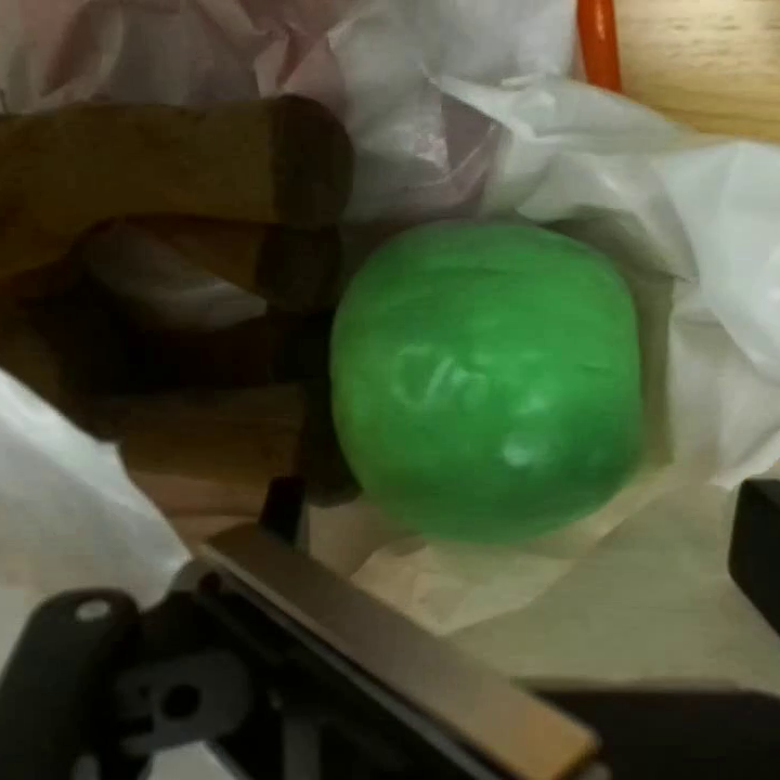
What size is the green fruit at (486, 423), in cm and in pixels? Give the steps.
True span ≈ 7.1 cm
Opposite edges: (486, 223), (486, 541)
Span in pixels = 541 − 223 = 318 px
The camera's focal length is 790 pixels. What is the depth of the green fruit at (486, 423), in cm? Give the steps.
Depth = focal length × true span / span in pixels = 790 × 7.1 / 318 = 17.6 cm
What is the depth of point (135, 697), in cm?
10.6
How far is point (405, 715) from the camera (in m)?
0.080
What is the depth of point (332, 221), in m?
0.186
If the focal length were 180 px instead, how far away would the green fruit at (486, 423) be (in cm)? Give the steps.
Depth = focal length × true span / span in pixels = 180 × 7.1 / 318 = 4.0 cm
